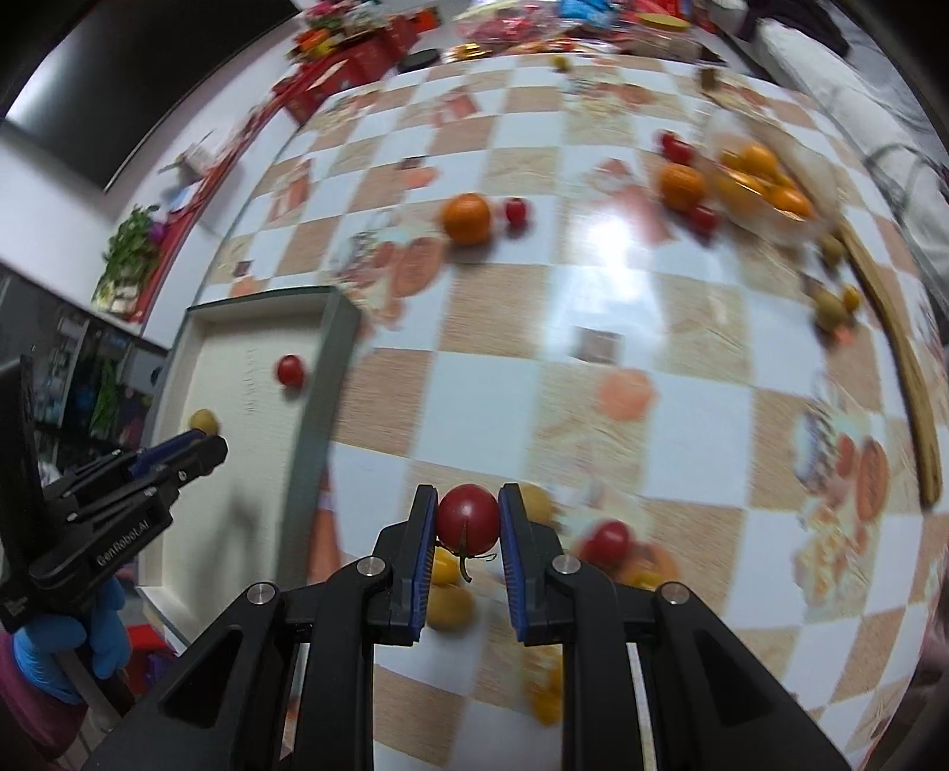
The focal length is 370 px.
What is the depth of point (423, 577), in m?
0.075
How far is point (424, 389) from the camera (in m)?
0.214
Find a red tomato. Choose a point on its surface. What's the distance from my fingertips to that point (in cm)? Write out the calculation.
Where the fingertips would meet: at (468, 505), depth ≈ 12.9 cm
Red tomato: at (468, 519), depth ≈ 10.3 cm
Forward = object depth − fingertip depth = 10.3 − 12.9 = -2.6 cm
Right of the fingertips ≈ 0.0 cm
Down from the fingertips ≈ -0.3 cm
Distance = √(forward² + right² + down²) = √((-2.6)² + 0.0² + (-0.3)²) = 2.6 cm
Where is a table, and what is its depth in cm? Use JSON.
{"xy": [593, 309], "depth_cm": 19.5}
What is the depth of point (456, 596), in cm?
15.9
